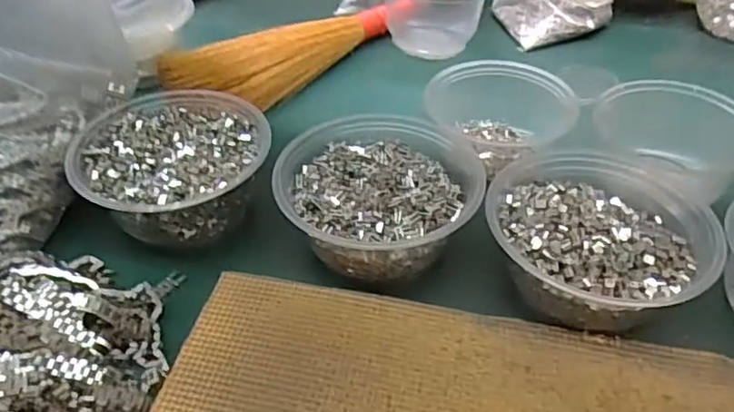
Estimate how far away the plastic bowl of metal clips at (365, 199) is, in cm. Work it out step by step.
Edge pixels: (271, 187), (485, 187)
Actual size ≈ 14.9 cm
Size in the image = 485 - 271 = 214 px
Focal length ≈ 620 px
Distance from the camera = focal length * actual size / size in the image = 620 * 14.9 / 214 = 43.2 cm
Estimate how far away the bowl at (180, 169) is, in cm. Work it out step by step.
Edge pixels: (64, 158), (266, 158)
Actual size ≈ 14.9 cm
Size in the image = 266 - 64 = 202 px
Distance from the camera = focal length * actual size / size in the image = 620 * 14.9 / 202 = 45.7 cm
